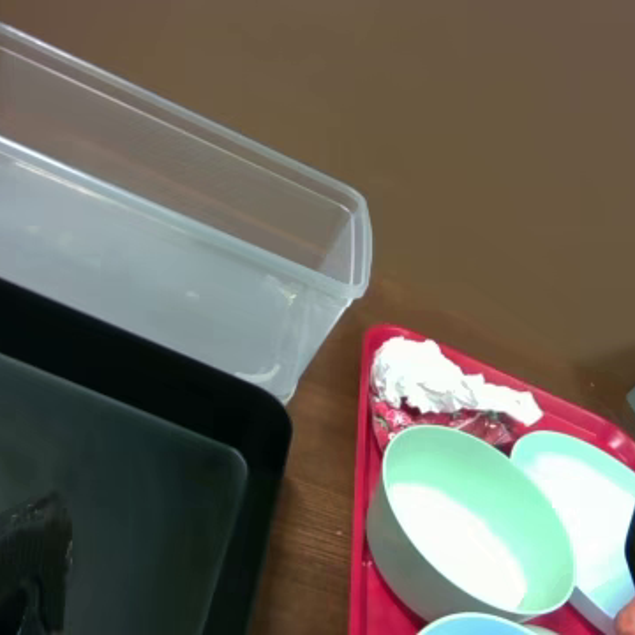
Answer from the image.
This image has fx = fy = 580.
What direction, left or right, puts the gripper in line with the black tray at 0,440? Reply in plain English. Left, judging by the image.
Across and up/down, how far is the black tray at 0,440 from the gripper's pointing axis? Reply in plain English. Go 16.6cm to the left and 9.6cm down.
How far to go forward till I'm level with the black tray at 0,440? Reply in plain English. Around 14.3cm to go.
